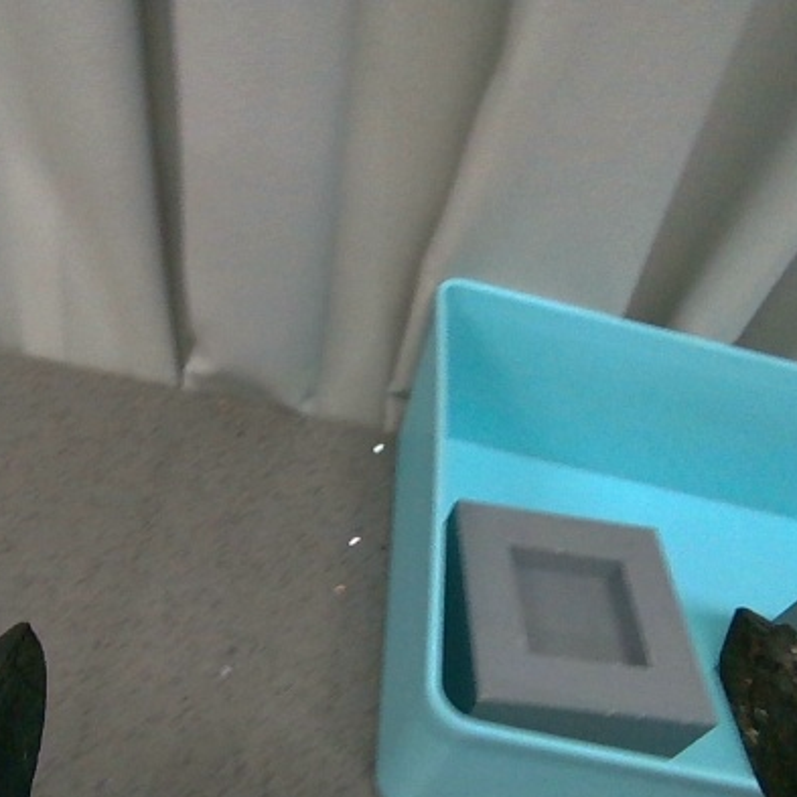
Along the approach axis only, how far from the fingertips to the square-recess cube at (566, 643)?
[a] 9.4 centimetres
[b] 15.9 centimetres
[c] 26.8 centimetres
[b] 15.9 centimetres
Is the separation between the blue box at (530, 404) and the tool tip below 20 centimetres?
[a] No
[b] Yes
[a] No
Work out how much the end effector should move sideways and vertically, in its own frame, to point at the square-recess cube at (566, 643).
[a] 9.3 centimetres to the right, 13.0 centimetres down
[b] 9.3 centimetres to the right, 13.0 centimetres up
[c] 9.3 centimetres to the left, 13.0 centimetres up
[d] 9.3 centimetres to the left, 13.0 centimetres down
[a] 9.3 centimetres to the right, 13.0 centimetres down
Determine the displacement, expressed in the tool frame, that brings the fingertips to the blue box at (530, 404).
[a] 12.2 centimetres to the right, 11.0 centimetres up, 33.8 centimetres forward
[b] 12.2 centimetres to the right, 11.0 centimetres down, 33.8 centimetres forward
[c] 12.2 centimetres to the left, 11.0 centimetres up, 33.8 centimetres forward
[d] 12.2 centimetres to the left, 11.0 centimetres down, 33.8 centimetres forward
[b] 12.2 centimetres to the right, 11.0 centimetres down, 33.8 centimetres forward
